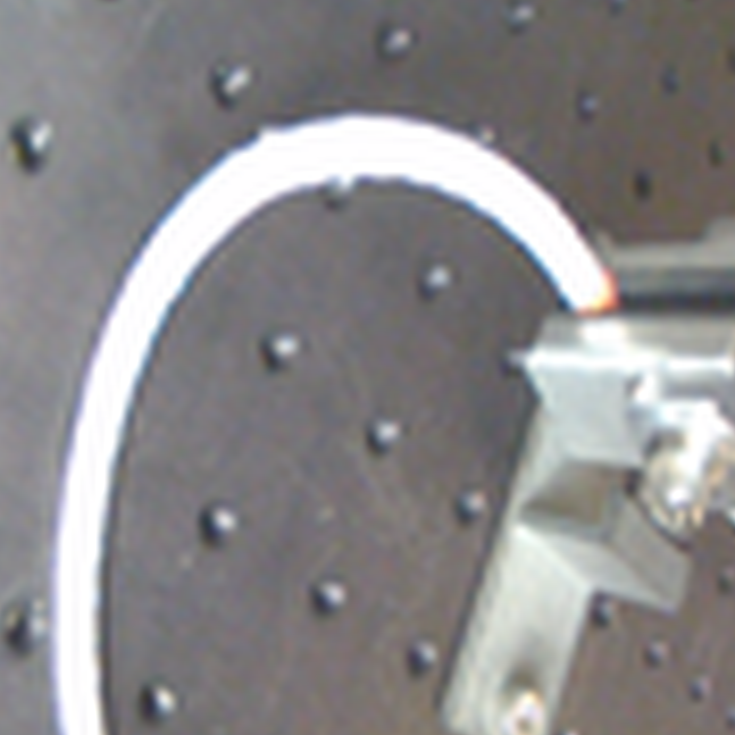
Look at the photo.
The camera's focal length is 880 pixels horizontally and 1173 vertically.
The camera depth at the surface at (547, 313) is 184 mm.
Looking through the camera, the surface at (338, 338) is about 154 mm away.
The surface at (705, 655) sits 225 mm from the camera.
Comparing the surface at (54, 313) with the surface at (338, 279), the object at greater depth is the surface at (338, 279).
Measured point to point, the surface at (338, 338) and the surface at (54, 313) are 51 mm apart.
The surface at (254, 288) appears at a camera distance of 144 mm.
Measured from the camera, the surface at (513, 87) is 177 mm away.
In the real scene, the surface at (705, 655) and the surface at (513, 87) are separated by 130 mm, point to point.
